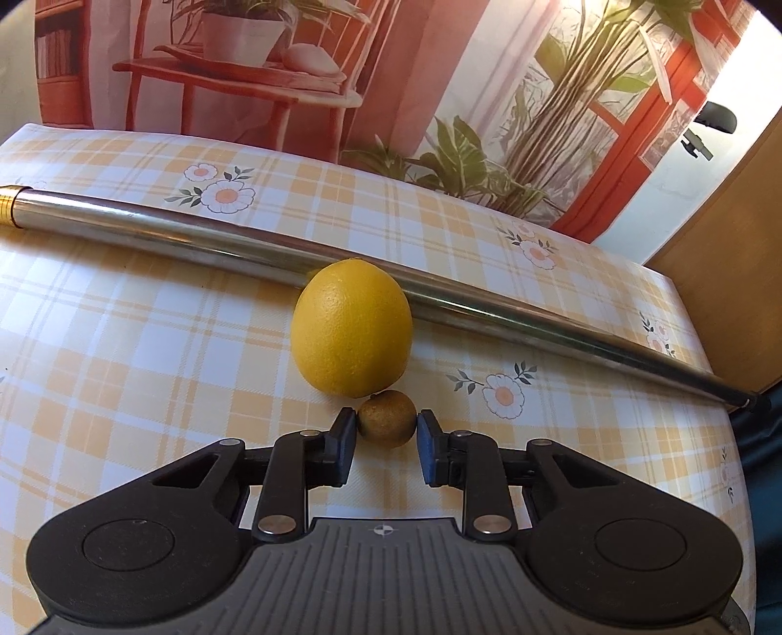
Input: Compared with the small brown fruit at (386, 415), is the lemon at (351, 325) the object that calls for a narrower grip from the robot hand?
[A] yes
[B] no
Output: [B] no
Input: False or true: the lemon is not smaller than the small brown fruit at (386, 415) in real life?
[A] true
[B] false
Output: [A] true
